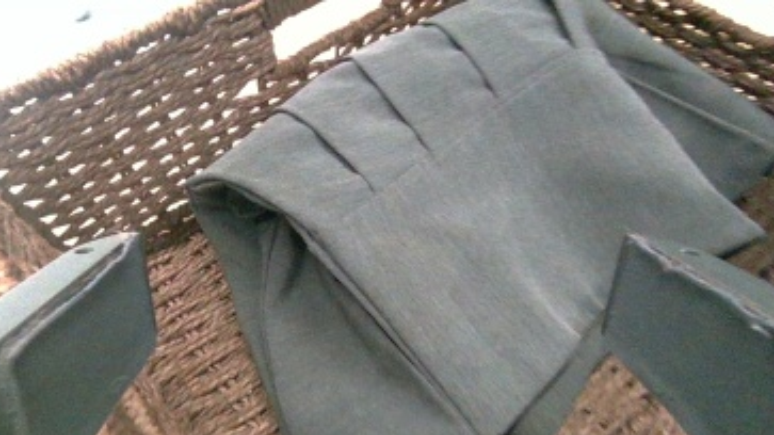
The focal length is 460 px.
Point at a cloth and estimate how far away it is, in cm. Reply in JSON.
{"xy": [421, 210], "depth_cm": 22.4}
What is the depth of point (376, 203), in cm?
21.5
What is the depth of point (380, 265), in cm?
19.8
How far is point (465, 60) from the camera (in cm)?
25.0
